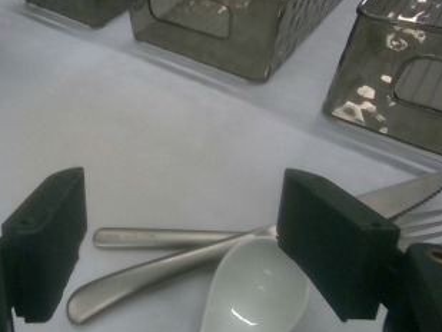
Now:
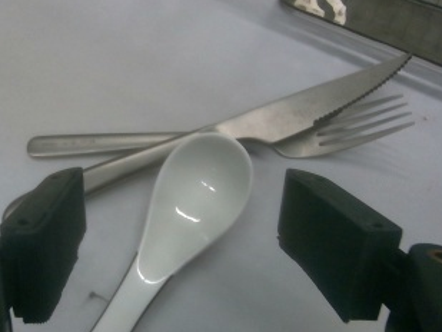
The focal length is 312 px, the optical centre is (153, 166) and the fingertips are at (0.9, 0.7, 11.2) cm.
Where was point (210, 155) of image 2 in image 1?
[266, 257]
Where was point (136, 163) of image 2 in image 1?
[194, 259]
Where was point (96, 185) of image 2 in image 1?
[155, 279]
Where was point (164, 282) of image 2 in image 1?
out of view
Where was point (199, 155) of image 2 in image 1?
[255, 255]
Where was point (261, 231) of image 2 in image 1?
out of view
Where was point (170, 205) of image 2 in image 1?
[226, 306]
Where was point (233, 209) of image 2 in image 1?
[290, 316]
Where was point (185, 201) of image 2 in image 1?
[241, 303]
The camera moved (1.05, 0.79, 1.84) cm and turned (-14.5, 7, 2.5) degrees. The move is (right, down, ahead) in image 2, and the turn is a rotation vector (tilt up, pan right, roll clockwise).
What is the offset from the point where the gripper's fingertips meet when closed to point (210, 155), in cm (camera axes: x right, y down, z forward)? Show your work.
Same point in image 1: (266, 257)
Lens distortion: small
Without the rotation = (266, 257) rotated by (14.5, -7, -2.5) degrees = (223, 170)
Shift in y = 170 - 155 = 15 px
Pixels from centre = 170 - 166 = 4 px
Depth = (focal length * move down - pixels from centre * move ahead) / shift = (312 * 0.79 - 4 * 1.84) / 15 = (246.48 - 7.36) / 15 = 239.12 / 15 = 15.9 cm
Right of the camera = (x - centre x) * depth / focal length = (210 - 153) * 15.9 / 312 = 2.9 cm
Down from the camera = (y - centre y) * depth / focal length = (155 - 166) * 15.9 / 312 = -0.6 cm
Offset = (right, down, depth) - fingertips = (2.9, -0.6, 15.9) - (0.9, 0.7, 11.2) = (2.0, -1.3, 4.7) cm
Would closing now pinch that exact spot? no
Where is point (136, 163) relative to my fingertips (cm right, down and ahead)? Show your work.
Same point in image 1: (194, 259)
Lens distortion: small
Without the rotation = (194, 259) rotated by (14.5, -7, -2.5) degrees = (157, 176)
Shift in x = 157 - 136 = 21 px
Pixels from centre = 157 - 153 = 4 px
Depth = (focal length * move right - pixels from centre * move ahead) / shift = (312 * 1.05 - 4 * 1.84) / 21 = (327.6 - 7.36) / 21 = 320.24 / 21 = 15.2 cm
Right of the camera = (x - centre x) * depth / focal length = (136 - 153) * 15.2 / 312 = -0.8 cm
Down from the camera = (y - centre y) * depth / focal length = (163 - 166) * 15.2 / 312 = -0.1 cm
Offset = (right, down, depth) - fingertips = (-0.8, -0.1, 15.2) - (0.9, 0.7, 11.2) = (-1.7, -0.8, 4.0) cm
Would closing now pinch that exact spot? no
